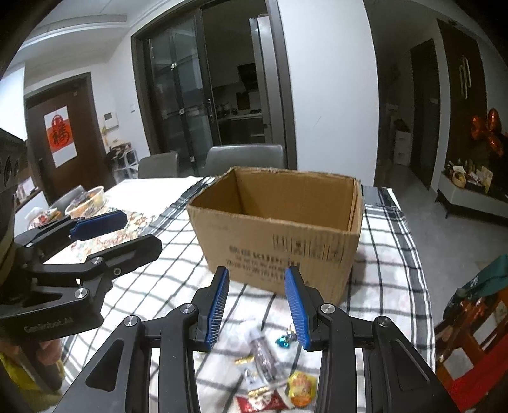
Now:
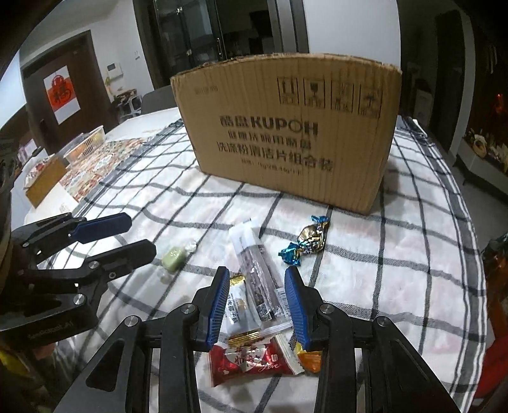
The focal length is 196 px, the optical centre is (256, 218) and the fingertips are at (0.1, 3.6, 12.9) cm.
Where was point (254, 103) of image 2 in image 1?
[255, 245]
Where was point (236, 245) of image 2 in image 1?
[247, 338]
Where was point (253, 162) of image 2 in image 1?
[253, 276]
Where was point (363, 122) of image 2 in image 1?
[330, 265]
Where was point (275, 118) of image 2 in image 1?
[270, 256]
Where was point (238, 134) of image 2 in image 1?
[243, 259]
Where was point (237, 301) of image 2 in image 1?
[251, 371]
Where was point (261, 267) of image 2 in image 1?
[265, 350]
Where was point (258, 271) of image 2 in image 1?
[263, 352]
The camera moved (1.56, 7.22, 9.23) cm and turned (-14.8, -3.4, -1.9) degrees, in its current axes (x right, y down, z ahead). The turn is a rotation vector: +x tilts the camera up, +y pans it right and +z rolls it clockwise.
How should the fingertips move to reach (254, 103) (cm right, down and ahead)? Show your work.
Same point in image 1: (255, 245)
Lens distortion: too large to triangulate
Depth by eye ≈ 15.2 cm
Right of the camera ≈ -0.2 cm
Down from the camera ≈ -10.2 cm
From the fingertips = (right, down, depth) - fingertips = (-0.2, -10.2, 15.2) - (0.1, 3.6, 12.9) = (-0.3, -13.8, 2.3) cm
Would the fingertips close on that exact spot? no
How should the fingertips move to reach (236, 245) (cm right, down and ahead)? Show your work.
Same point in image 1: (247, 338)
Lens distortion: too large to triangulate
Depth by eye ≈ 17.8 cm
Right of the camera = (x - centre x) × depth / focal length = (236 - 256) × 17.8 / 196 = -1.8 cm
Down from the camera = (y - centre y) × depth / focal length = (245 - 218) × 17.8 / 196 = 2.5 cm
From the fingertips = (right, down, depth) - fingertips = (-1.8, 2.5, 17.8) - (0.1, 3.6, 12.9) = (-1.9, -1.1, 4.9) cm
Would the fingertips close on that exact spot? no
